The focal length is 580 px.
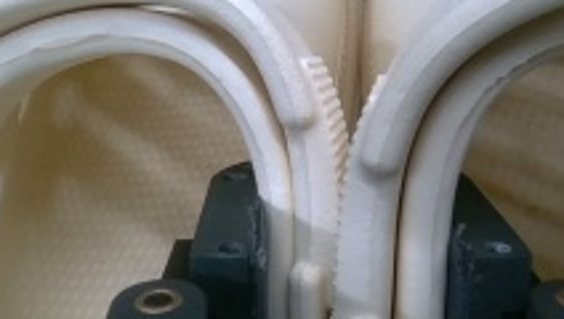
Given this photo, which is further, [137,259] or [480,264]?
[137,259]

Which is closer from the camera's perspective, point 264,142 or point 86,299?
point 264,142

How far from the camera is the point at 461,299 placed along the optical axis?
7.5 centimetres

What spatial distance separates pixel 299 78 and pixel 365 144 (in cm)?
1.7

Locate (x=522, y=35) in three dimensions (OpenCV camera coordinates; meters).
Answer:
(0.030, -0.016, 0.073)

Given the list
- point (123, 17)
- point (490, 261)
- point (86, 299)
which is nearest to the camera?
point (490, 261)

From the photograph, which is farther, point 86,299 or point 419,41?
point 86,299

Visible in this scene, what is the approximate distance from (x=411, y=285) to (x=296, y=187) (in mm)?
22

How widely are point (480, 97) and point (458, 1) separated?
0.013 meters

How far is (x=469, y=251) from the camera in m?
0.074

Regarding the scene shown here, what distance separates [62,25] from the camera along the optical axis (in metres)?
0.094

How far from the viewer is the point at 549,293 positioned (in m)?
0.071

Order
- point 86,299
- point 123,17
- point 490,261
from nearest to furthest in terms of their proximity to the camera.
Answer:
point 490,261 → point 123,17 → point 86,299

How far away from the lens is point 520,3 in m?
0.068

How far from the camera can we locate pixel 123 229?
0.186m

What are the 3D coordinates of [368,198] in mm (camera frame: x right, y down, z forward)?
(12, 5, 79)

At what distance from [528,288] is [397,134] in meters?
0.026

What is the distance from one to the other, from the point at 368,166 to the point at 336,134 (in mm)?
14

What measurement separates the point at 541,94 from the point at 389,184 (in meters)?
0.115

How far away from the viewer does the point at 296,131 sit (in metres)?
0.088

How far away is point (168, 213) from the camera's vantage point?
189 millimetres

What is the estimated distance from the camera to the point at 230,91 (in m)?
0.091

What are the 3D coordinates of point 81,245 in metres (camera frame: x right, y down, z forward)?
(-0.063, 0.027, 0.181)
